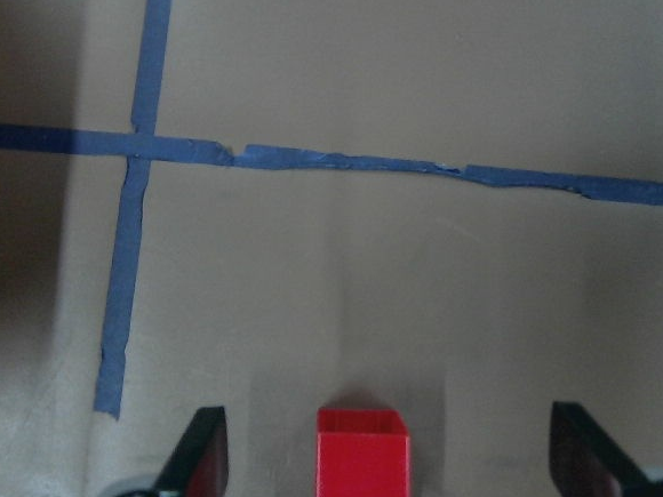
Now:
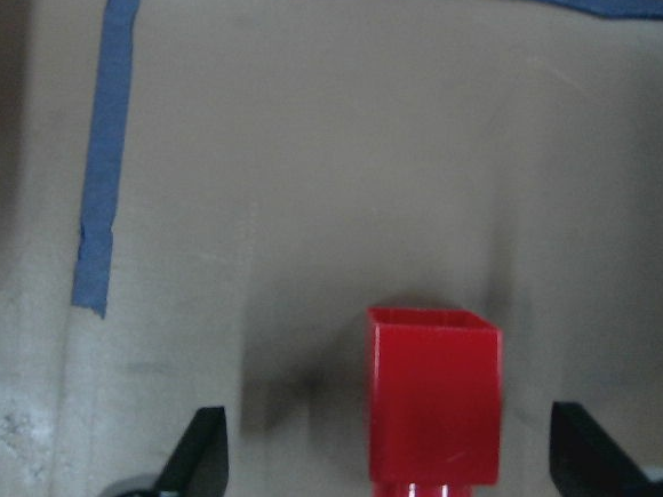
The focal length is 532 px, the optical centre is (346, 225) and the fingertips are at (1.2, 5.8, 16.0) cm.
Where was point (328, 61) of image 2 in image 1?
[288, 223]
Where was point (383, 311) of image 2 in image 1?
[330, 413]
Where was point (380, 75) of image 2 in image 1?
[326, 233]
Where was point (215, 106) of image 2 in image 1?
[203, 258]
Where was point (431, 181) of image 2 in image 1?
[365, 310]
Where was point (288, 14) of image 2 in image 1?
[258, 188]
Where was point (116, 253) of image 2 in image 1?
[128, 370]
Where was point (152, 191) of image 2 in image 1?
[156, 322]
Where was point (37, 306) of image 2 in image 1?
[67, 412]
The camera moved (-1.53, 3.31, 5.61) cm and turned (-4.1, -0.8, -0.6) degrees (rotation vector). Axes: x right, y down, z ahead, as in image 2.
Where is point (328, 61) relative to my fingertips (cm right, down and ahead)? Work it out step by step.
Match in image 1: (288, 223)
Lens distortion: small
Without the rotation = (288, 223) rotated by (4.1, 0.8, 0.6) degrees = (296, 184)
Parallax in y = 184 - 61 = 123 px
Pixels from centre = 184 - 225 = -41 px
Depth = (focal length × move down - pixels from centre × move ahead) / parallax = (532 × 3.31 - (-41) × 5.61) / 123 = (1760.92 - (-230.01)) / 123 = 1990.93 / 123 = 16.2 cm
Right of the camera = (x - centre x) × depth / focal length = (328 - 346) × 16.2 / 532 = -0.5 cm
Down from the camera = (y - centre y) × depth / focal length = (61 - 225) × 16.2 / 532 = -5.0 cm
From the fingertips = (right, down, depth) - fingertips = (-0.5, -5.0, 16.2) - (1.2, 5.8, 16.0) = (-1.7, -10.8, 0.2) cm
Is that point where the fingertips would close? no
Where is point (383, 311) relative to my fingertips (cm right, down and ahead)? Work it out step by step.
Match in image 1: (330, 413)
Lens distortion: small
Without the rotation = (330, 413) rotated by (4.1, 0.8, 0.6) degrees = (336, 371)
Parallax in y = 371 - 311 = 60 px
Pixels from centre = 371 - 225 = 146 px
Depth = (focal length × move down - pixels from centre × move ahead) / parallax = (532 × 3.31 - 146 × 5.61) / 60 = (1760.92 - 819.06) / 60 = 941.86 / 60 = 15.7 cm
Right of the camera = (x - centre x) × depth / focal length = (383 - 346) × 15.7 / 532 = 1.1 cm
Down from the camera = (y - centre y) × depth / focal length = (311 - 225) × 15.7 / 532 = 2.5 cm
From the fingertips = (right, down, depth) - fingertips = (1.1, 2.5, 15.7) - (1.2, 5.8, 16.0) = (-0.1, -3.3, -0.3) cm
Is that point where the fingertips would close? no
